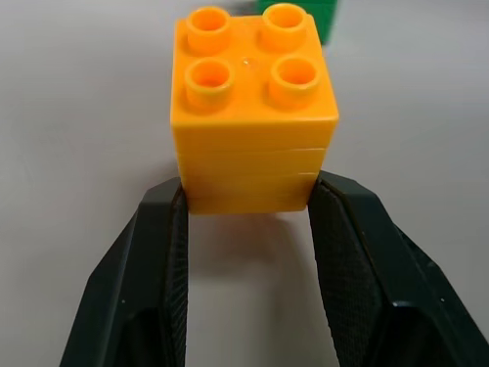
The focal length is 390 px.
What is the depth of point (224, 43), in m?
0.086
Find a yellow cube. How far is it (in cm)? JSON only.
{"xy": [252, 118], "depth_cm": 7.7}
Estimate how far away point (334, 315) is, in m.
0.084
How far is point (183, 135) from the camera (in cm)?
7.9
